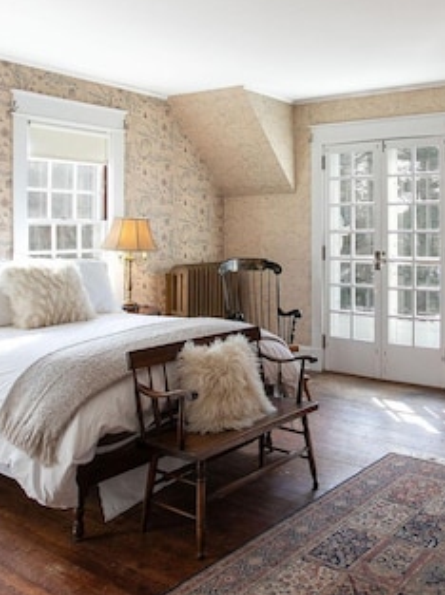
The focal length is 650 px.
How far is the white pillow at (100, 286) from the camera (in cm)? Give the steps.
Edge pixels: (89, 259), (108, 313)
Real size ~ 40.9 cm
Size in pixels = sqrt((108 - 89)**2 + (313 - 259)**2) = 57 px
Depth = focal length * real size / size in pixels = 650 * 40.9 / 57 = 466.4 cm
